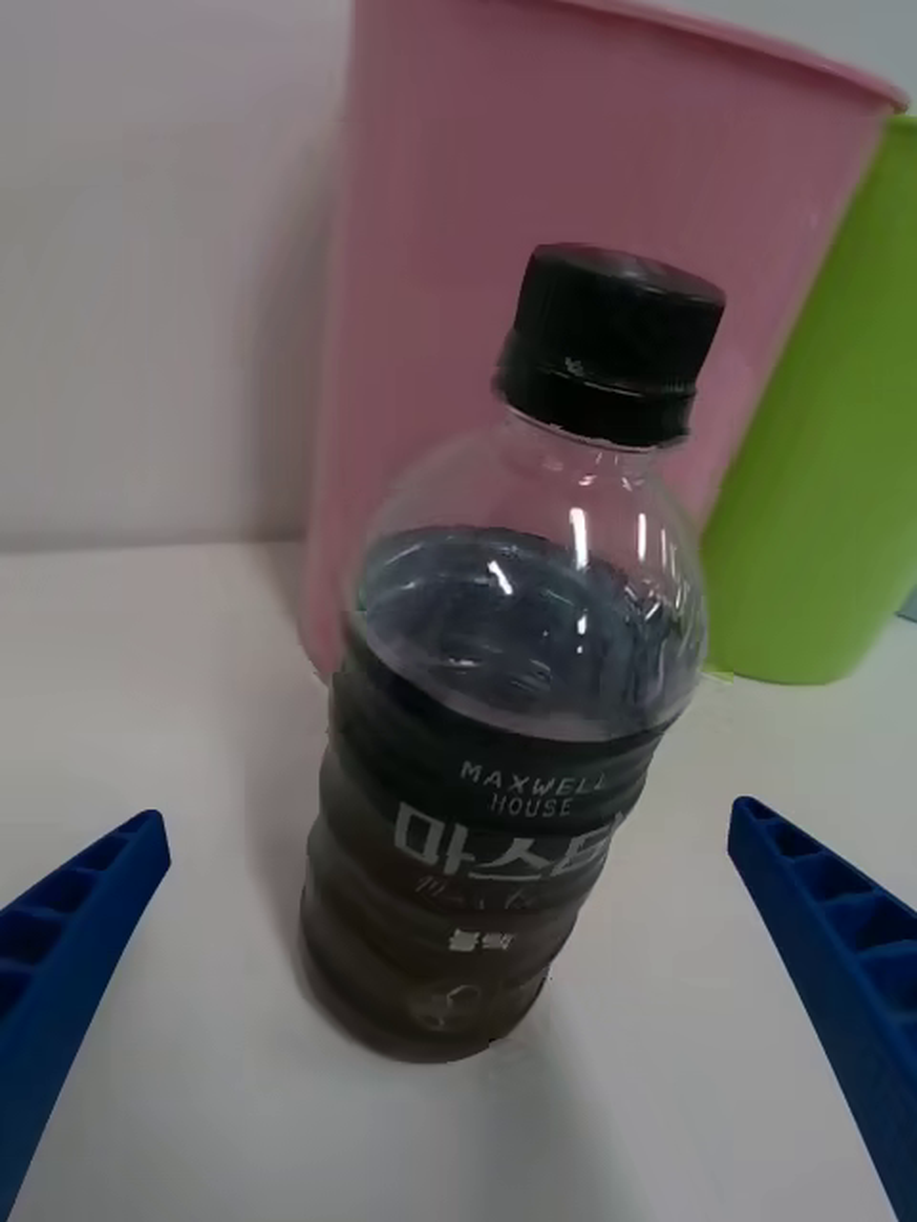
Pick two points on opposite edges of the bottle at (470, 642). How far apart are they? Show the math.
True size ≈ 6.1 cm
Edges: (351, 605), (683, 708)
Apparent size = sqrt((683 - 351)^2 + (708 - 605)^2) = 348 px
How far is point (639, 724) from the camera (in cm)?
12.3
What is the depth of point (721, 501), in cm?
31.6
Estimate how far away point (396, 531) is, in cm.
13.0
